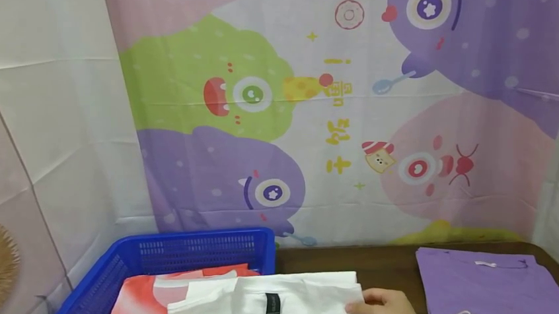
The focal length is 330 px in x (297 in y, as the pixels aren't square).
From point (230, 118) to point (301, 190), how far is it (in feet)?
0.820

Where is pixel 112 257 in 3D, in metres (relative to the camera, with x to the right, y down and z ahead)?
(-0.337, 0.227, 0.720)

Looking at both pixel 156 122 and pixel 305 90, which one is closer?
pixel 305 90

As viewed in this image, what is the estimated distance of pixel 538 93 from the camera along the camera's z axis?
2.073 ft

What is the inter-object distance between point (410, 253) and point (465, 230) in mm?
162

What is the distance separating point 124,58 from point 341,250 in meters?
0.707

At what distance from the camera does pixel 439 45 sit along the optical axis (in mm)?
615

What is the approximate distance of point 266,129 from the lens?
2.400 feet

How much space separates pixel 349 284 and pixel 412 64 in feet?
1.560

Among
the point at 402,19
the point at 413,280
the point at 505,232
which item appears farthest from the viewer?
the point at 505,232

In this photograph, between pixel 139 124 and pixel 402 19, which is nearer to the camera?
pixel 402 19

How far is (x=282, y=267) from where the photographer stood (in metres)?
0.780

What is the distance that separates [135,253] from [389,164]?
1.994ft

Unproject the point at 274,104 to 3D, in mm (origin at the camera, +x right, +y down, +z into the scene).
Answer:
(-9, -122, 706)

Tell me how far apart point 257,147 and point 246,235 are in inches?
9.00

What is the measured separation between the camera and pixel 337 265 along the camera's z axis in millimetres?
805

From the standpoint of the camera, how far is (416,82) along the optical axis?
26.10 inches

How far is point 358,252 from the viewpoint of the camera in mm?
858

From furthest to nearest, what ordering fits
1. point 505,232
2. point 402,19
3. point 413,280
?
1. point 505,232
2. point 413,280
3. point 402,19

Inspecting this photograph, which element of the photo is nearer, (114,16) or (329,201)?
(114,16)

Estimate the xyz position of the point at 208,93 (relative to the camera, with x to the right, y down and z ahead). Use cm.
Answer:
(-14.3, -14.4, 69.9)

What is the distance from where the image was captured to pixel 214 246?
2.625 ft

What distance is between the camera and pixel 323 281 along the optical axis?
1.537 ft
